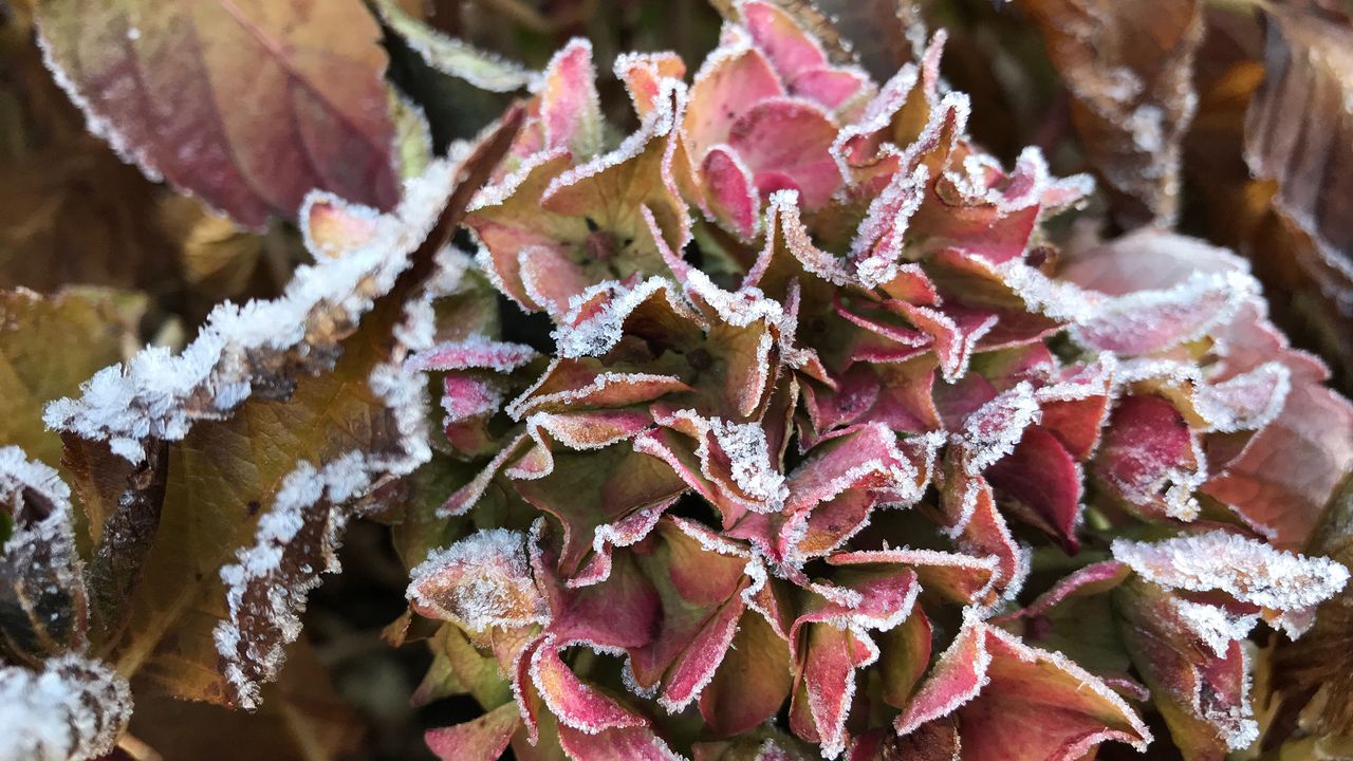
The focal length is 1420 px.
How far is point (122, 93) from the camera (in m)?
0.216
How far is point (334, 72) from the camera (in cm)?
21.9
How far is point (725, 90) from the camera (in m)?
0.191
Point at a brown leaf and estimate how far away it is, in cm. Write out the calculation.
Location: (278, 481)
Opposite edges: (155, 684), (513, 115)
Size in pixels = sqrt((513 - 155)^2 + (684 - 115)^2) = 672 px
Physical size ≈ 8.0 cm
Depth = focal length * physical size / size in pixels = 1420 * 8.0 / 672 = 16.9 cm
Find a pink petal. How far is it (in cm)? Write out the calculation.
Location: (473, 356)
Opposite edges: (406, 362), (536, 354)
Size in pixels = sqrt((536 - 406)^2 + (362 - 354)^2) = 130 px
Physical size ≈ 1.6 cm
Depth = focal length * physical size / size in pixels = 1420 * 1.6 / 130 = 17.5 cm
